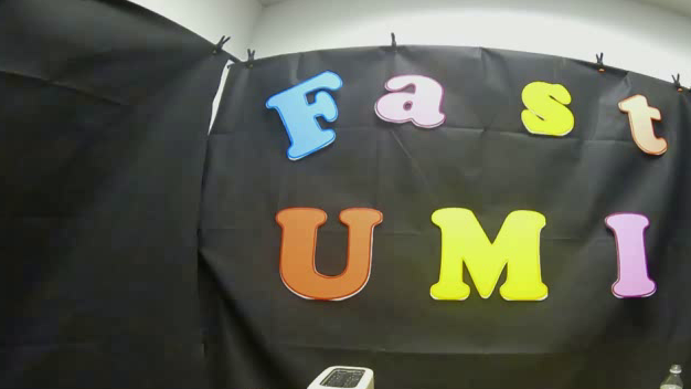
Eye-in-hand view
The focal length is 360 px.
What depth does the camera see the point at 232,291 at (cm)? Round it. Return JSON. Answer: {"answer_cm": 102}
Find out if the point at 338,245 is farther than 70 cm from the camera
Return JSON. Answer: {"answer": true}
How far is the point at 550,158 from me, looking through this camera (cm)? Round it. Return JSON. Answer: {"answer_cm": 99}
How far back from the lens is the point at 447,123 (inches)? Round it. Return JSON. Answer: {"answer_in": 44}
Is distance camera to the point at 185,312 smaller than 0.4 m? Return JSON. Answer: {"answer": false}
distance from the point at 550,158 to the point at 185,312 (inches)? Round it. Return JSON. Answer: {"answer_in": 49}
